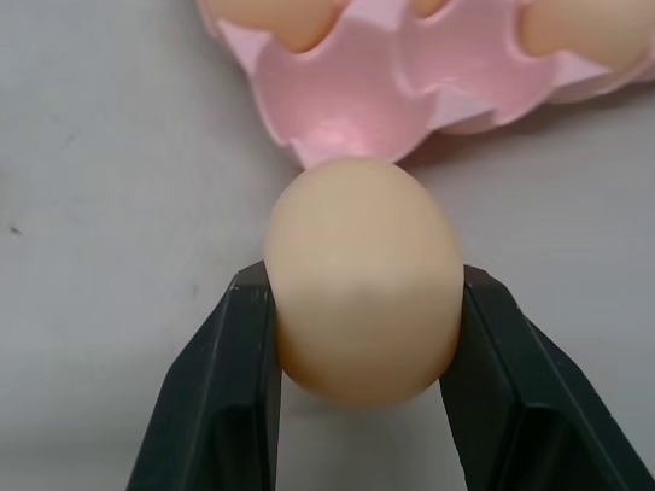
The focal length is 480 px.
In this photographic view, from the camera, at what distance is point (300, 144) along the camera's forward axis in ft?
0.402

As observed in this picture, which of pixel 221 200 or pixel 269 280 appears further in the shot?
pixel 221 200

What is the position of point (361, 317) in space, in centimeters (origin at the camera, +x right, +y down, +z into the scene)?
(0.5, 1.1, 7.3)

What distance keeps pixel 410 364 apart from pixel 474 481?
0.064 ft

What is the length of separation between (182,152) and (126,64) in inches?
1.67

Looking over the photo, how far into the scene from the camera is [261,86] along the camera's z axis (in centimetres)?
13.0

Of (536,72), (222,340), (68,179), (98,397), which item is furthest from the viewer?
(536,72)

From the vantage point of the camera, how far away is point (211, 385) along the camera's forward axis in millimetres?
63

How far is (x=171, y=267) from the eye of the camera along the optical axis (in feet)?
0.386

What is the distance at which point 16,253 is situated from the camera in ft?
0.370

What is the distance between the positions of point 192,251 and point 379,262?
2.50 inches

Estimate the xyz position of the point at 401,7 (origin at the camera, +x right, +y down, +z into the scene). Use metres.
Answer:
(0.022, -0.070, 0.141)

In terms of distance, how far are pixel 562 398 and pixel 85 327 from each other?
97mm

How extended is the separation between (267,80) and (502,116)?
70 mm

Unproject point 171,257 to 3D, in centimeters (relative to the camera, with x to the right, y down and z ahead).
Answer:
(-4.0, 0.3, 11.9)

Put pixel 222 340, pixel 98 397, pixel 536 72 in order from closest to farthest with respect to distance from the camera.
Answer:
1. pixel 222 340
2. pixel 98 397
3. pixel 536 72

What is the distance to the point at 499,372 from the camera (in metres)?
0.066

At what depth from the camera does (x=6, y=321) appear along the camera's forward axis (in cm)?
10.4

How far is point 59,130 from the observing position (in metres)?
0.134

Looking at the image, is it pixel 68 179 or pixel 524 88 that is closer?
pixel 68 179

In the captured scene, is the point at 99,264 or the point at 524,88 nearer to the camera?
the point at 99,264

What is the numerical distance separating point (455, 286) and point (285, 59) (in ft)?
0.295

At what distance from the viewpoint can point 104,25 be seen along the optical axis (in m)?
0.160
